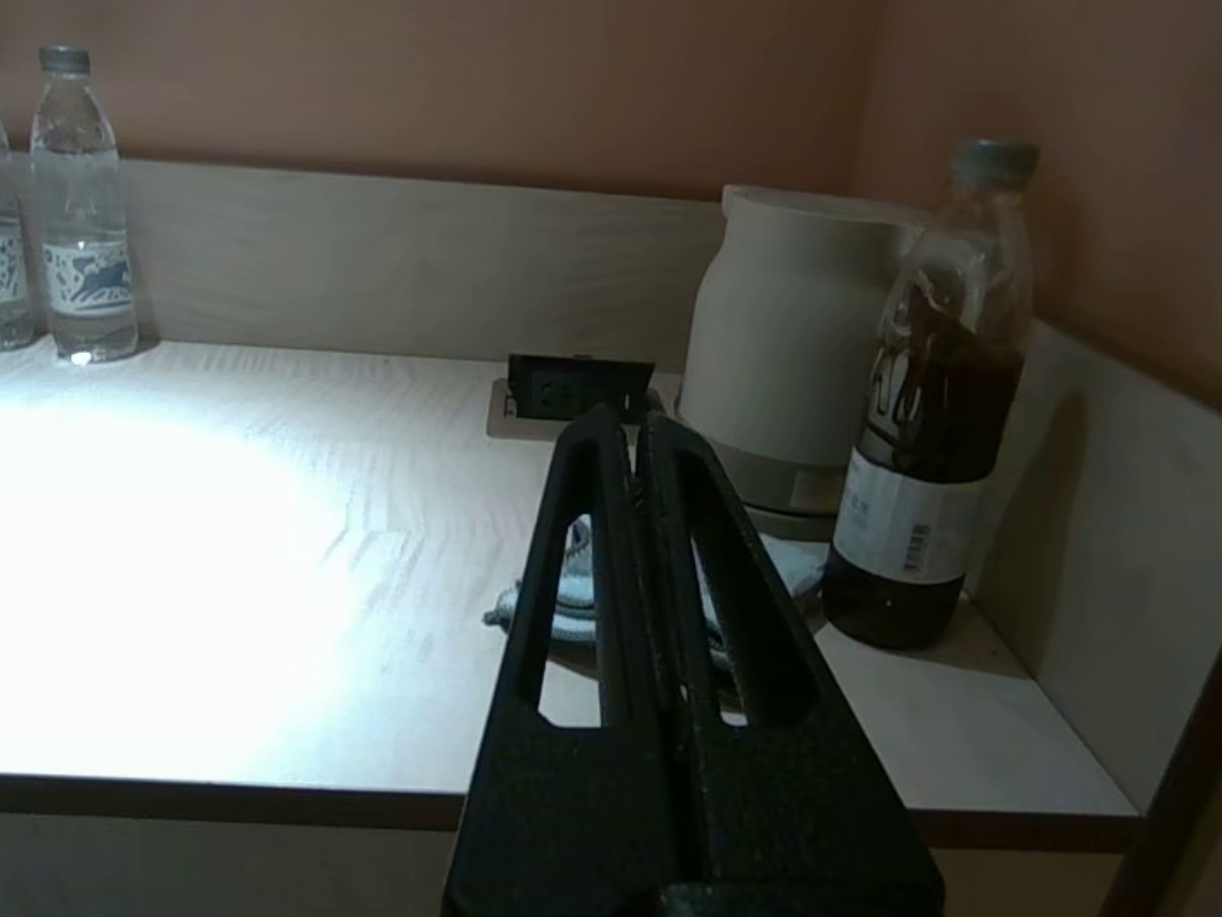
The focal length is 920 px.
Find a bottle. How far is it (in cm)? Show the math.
Position in the image: (958, 303)
Endpoints: (881, 647), (997, 142)
Size in the image = √((997 − 881)² + (647 − 142)²) = 518 px
Physical size ≈ 23.1 cm
Distance = focal length × physical size / size in the image = 920 × 23.1 / 518 = 41.0 cm
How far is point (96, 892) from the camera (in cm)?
35.3
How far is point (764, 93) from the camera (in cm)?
73.8
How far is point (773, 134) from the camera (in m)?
0.753
